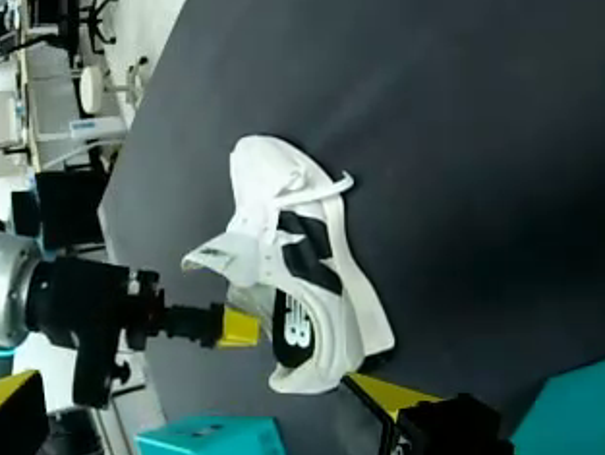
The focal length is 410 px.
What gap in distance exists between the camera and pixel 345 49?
1.258 ft

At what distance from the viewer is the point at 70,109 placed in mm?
3485

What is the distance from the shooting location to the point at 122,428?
2777 millimetres

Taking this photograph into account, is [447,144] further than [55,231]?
No

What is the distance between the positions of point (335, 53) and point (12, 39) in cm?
427.8

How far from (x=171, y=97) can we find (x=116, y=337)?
1.719 feet

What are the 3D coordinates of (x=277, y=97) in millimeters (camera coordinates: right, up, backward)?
(-25, 154, -472)

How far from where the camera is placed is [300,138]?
45.7cm

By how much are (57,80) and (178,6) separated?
234.0 centimetres

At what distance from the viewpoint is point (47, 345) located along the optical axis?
2642 mm

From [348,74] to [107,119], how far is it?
3.15 meters

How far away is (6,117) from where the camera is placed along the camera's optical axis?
304.0 centimetres

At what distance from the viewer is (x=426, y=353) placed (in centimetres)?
36.9

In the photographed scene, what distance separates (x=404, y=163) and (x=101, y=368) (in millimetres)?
301

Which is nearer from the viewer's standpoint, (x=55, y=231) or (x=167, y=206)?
(x=167, y=206)

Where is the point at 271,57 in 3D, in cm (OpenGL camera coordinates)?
(-2.9, 20.4, -46.4)

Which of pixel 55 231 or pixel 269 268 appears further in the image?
pixel 55 231

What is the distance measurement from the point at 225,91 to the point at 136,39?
2595mm

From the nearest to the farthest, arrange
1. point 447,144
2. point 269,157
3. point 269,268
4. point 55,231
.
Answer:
point 447,144
point 269,268
point 269,157
point 55,231

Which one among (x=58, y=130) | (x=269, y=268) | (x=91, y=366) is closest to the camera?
(x=91, y=366)

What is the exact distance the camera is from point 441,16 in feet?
0.98

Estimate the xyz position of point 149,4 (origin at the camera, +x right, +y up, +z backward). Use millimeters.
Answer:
(-962, 1547, -2369)

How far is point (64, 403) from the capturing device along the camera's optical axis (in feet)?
8.38
